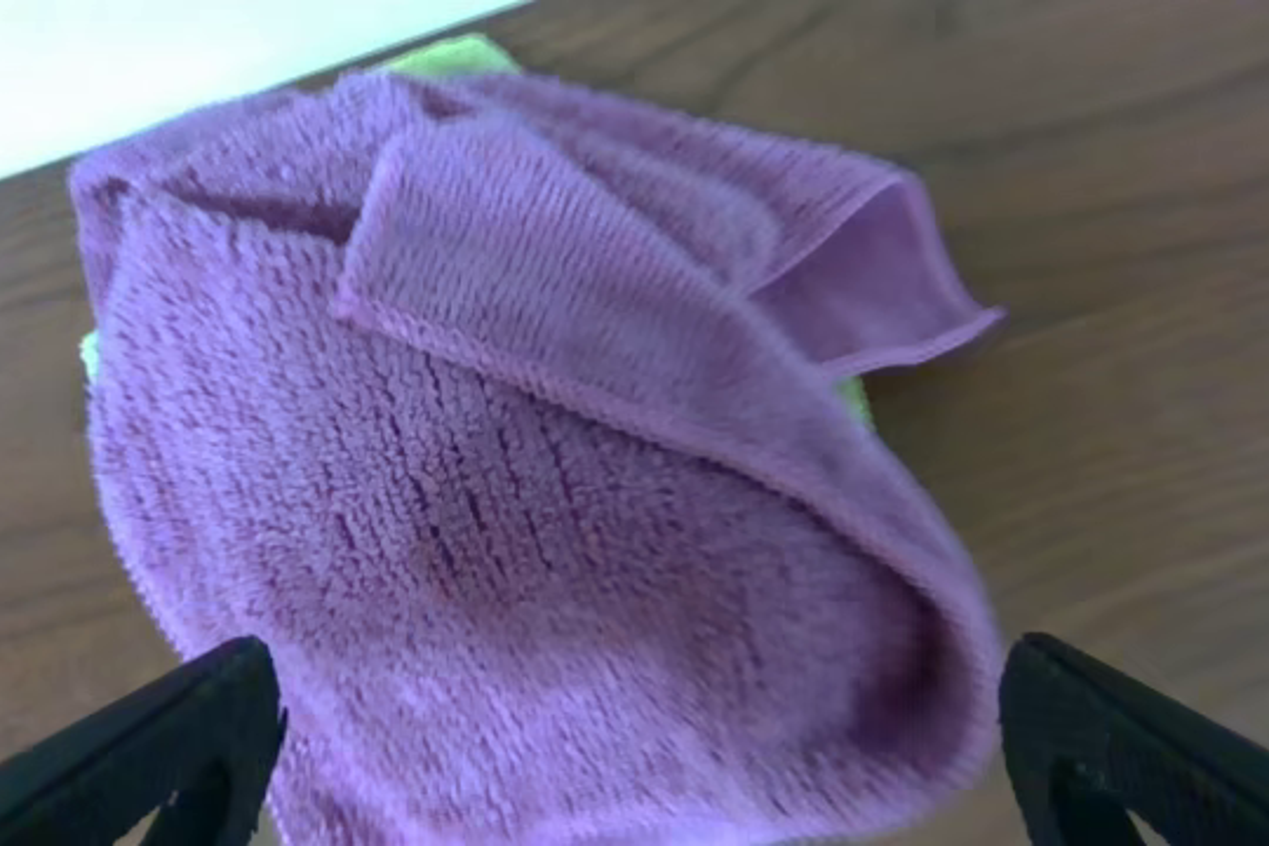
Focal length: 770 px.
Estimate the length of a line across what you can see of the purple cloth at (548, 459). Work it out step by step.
True span ≈ 15.3 cm
Endpoints: (94, 466), (888, 455)
Apparent span = sqrt((888 - 94)^2 + (466 - 455)^2) = 794 px
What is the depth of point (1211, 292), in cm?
20.0
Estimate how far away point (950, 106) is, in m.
0.222
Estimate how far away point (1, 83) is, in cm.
24.6
